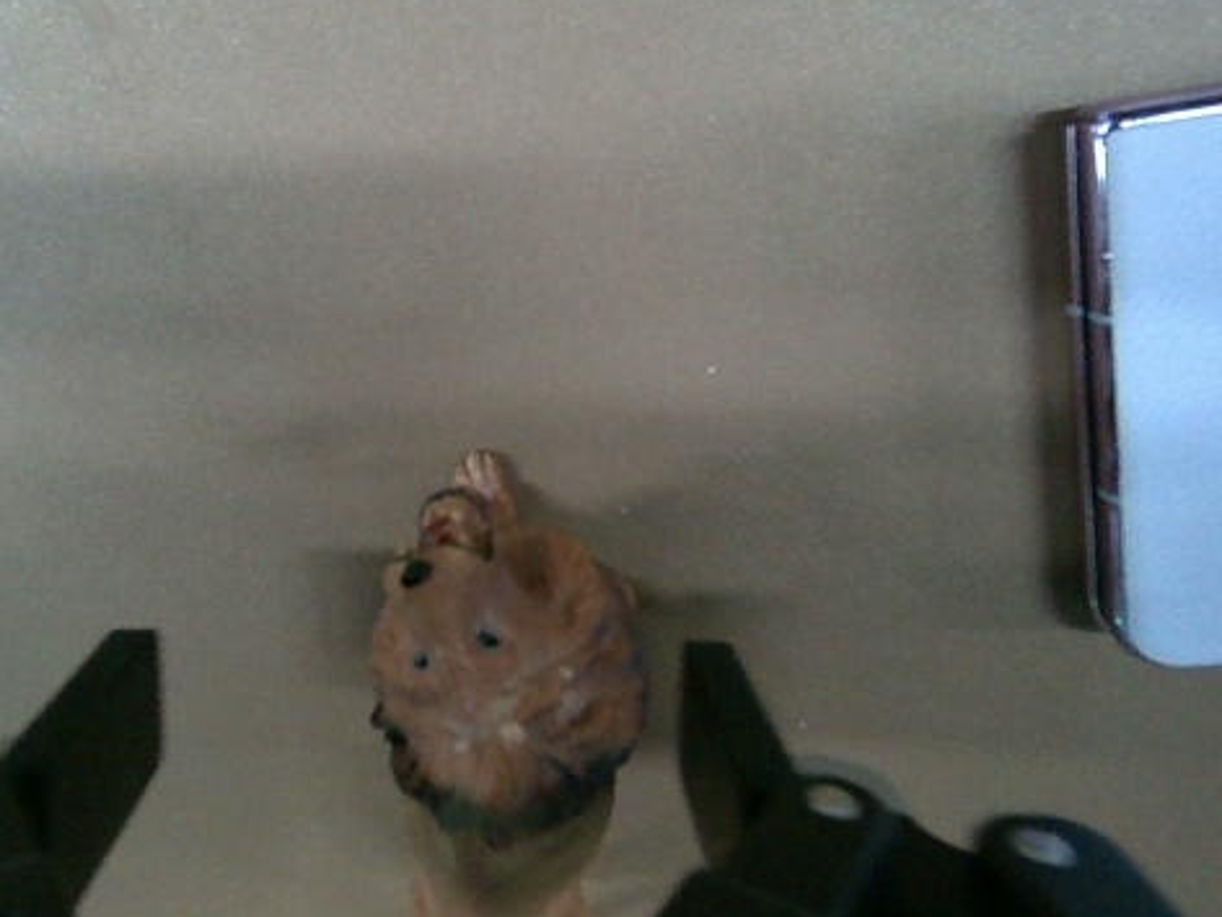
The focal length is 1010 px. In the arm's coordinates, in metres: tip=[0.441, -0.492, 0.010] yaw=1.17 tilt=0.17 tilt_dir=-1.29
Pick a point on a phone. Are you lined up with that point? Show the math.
Phone: at (1187, 182)
Where the gripper would land: (438, 658)
Gap right in the image: about 0.109 m
Gap up in the image: about 0.084 m
Image right, in the arm's axes = (cos(yaw), sin(yaw)) = (cos(1.17), sin(1.17)) = (0.390, 0.921)
Image up, in the arm's axes = (-sin(yaw), cos(yaw)) = (-0.921, 0.390)
Move = gap right * image right + gap up * image up = 0.109 * (0.390, 0.921) + 0.084 * (-0.921, 0.390) = (-0.035, 0.133) m
New position = tip + move = (0.441, -0.492) + (-0.035, 0.133) = (0.406, -0.359) m
Length of the move = sqrt((-0.035)^2 + 0.133^2) = 0.138 m
Lined up (within 0.02 m)? 0.138 >= 0.02, so no
